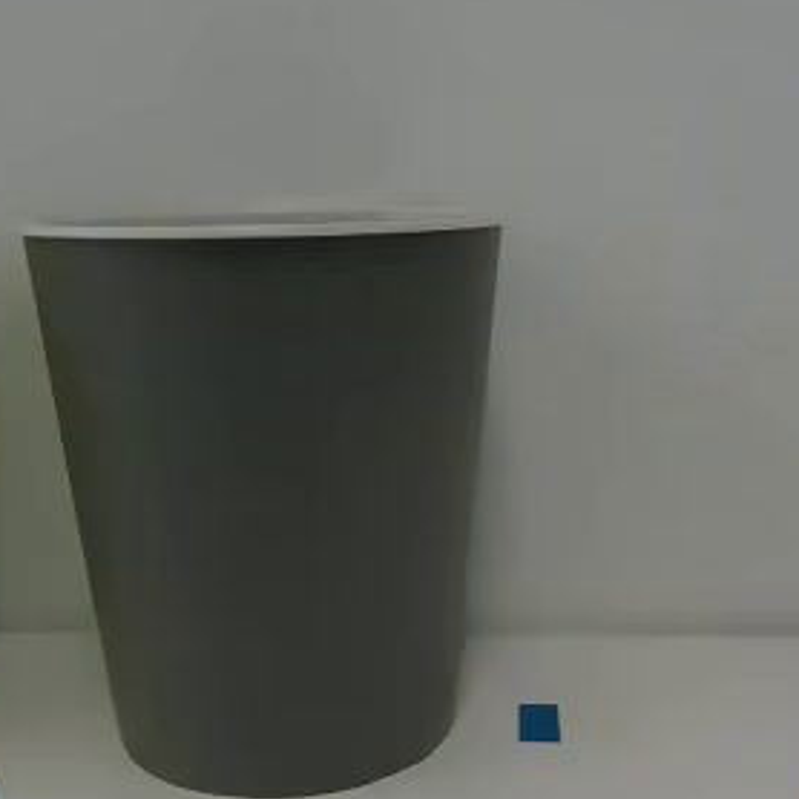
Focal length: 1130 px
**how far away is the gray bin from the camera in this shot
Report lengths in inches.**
The gray bin sits about 16.3 in away.

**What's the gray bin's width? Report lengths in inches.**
roughly 6.4 in

